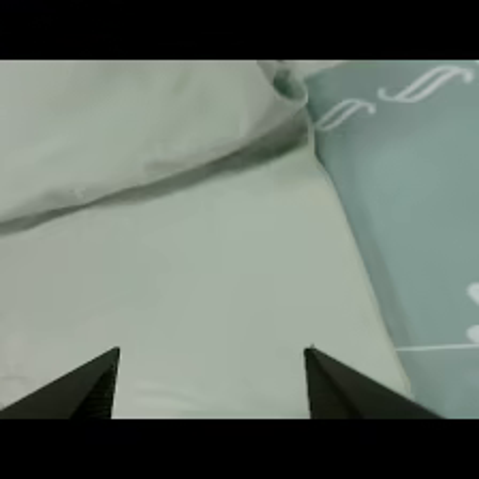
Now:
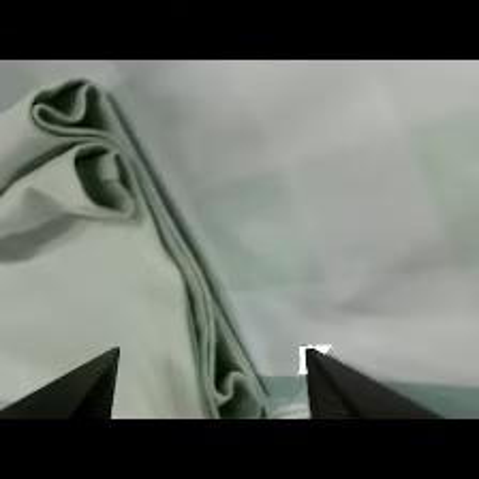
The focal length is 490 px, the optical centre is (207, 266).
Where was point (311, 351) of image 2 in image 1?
on the gripper
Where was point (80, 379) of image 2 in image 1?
on the gripper
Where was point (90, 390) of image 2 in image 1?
on the gripper
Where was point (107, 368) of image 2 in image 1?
on the gripper
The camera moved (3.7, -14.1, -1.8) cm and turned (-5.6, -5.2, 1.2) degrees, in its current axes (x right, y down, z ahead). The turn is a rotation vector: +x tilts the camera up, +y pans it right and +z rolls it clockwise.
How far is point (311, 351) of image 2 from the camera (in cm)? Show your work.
Same point in image 1: it moves with the camera, so can't triangulate
Estimated depth ≈ 19.0 cm
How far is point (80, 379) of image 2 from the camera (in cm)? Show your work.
Same point in image 1: it moves with the camera, so can't triangulate
Estimated depth ≈ 15.8 cm
